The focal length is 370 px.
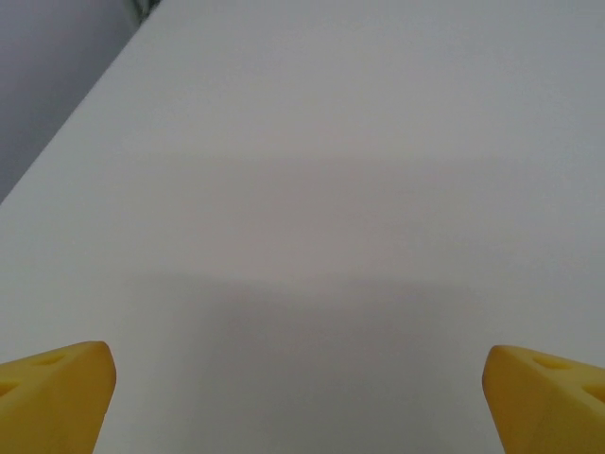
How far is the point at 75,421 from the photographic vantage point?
0.081 m

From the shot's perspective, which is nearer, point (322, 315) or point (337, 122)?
point (322, 315)

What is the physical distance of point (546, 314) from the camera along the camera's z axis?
156 millimetres

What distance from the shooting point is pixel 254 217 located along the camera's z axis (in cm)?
21.1

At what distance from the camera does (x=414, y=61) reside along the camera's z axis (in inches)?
10.63

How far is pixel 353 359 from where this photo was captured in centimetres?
15.8

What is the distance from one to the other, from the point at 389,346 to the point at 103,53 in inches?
17.98

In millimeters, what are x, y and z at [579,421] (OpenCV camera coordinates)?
(48, 33, 63)

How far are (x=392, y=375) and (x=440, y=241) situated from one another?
0.070m

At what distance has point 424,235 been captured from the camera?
187 millimetres

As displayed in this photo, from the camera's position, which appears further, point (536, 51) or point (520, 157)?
point (536, 51)

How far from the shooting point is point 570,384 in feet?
0.224

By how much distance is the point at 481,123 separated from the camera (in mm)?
225

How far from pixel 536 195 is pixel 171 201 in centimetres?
20.5

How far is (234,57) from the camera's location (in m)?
0.309

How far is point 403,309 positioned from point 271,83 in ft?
0.646

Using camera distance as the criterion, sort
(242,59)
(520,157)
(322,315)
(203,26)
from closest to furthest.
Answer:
(322,315)
(520,157)
(242,59)
(203,26)

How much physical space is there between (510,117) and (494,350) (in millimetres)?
185

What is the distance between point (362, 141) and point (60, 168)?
21.3 centimetres

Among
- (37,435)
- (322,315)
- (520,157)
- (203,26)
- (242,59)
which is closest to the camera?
(37,435)

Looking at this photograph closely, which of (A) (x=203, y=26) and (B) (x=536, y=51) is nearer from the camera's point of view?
(B) (x=536, y=51)

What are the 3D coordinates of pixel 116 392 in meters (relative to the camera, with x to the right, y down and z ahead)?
(-0.083, 0.075, 0.167)

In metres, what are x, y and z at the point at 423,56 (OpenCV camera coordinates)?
(0.091, -0.126, 0.271)
